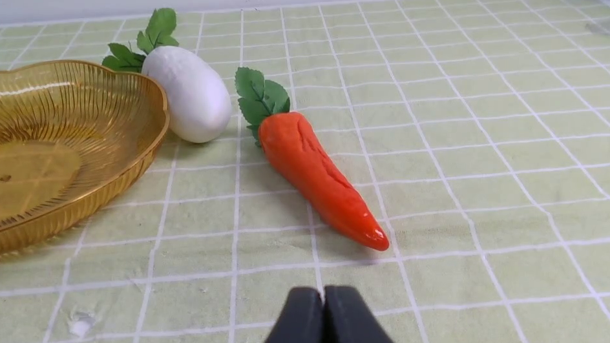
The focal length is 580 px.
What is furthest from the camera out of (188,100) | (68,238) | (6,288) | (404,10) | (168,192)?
(404,10)

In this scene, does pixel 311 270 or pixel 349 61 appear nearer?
pixel 311 270

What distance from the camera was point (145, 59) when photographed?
501 millimetres

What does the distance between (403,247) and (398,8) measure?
44.3 cm

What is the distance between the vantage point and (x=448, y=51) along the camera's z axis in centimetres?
59.4

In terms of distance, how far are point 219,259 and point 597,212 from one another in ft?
0.775

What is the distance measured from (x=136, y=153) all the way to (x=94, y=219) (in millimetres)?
63

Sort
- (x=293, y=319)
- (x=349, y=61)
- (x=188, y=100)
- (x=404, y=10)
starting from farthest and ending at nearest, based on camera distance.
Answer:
(x=404, y=10)
(x=349, y=61)
(x=188, y=100)
(x=293, y=319)

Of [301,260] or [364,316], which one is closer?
[364,316]

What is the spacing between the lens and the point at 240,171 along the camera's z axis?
426mm

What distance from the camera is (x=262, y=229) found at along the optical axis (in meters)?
0.370

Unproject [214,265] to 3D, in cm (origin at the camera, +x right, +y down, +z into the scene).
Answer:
(-5.3, 5.5, 34.0)

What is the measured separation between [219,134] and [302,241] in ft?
0.448

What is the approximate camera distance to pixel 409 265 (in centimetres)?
33.6

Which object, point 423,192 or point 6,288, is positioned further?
point 423,192

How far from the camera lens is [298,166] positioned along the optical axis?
382mm

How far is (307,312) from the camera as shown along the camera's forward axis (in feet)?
0.332

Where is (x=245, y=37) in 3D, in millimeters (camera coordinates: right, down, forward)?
(-66, -149, 653)

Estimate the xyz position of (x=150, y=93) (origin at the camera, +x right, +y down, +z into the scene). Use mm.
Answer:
(-122, -62, 465)

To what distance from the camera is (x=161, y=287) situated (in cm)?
33.0

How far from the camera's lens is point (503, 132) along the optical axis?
45.7 cm

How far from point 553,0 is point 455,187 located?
42.6 cm

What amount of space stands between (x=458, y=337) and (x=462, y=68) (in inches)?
13.02
